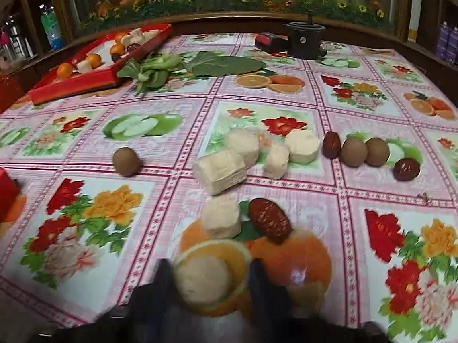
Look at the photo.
The wrinkled red date at pixel x=270, y=220: how wide?
Options: 2 cm | 5 cm | 3 cm | 8 cm

2 cm

Please estimate the real-world length of the wrinkled red date at pixel x=270, y=220, taking its longest visible dimension.
Options: 3 cm | 6 cm

3 cm

Compare the depth of the black pot at pixel x=303, y=36 and the wrinkled red date at pixel x=270, y=220. Which is farther?
Options: the black pot | the wrinkled red date

the black pot

